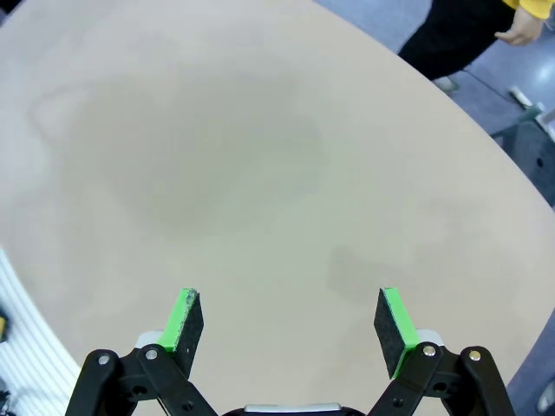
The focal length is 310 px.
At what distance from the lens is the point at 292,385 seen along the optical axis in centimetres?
31.2

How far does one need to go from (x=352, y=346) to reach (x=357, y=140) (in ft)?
0.765

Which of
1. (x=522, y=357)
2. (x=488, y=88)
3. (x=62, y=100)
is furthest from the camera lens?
(x=488, y=88)

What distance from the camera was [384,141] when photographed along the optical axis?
1.153ft

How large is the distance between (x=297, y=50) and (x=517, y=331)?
47.6cm

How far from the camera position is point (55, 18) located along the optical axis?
408mm

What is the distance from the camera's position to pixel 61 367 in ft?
1.047

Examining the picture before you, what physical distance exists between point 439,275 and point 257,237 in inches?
8.41

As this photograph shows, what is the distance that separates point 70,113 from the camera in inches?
14.62

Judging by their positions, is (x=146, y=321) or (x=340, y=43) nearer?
(x=146, y=321)

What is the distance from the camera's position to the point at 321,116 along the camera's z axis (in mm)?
358

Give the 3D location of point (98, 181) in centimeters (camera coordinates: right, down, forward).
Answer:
(-23.1, -4.2, 35.4)

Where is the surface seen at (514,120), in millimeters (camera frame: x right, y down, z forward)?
(1281, -512, 1306)

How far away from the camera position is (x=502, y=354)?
304mm

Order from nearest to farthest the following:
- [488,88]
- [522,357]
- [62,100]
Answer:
[522,357], [62,100], [488,88]

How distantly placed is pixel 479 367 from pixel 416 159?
30.9cm

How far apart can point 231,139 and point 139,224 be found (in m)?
0.148

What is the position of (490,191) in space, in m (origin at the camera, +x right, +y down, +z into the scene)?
(0.273, -0.030, 0.340)

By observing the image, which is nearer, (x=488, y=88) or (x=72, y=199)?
(x=72, y=199)

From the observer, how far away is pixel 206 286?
13.08 inches

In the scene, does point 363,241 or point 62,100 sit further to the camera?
point 62,100

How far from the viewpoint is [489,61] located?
1366mm

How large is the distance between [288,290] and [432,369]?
250 mm
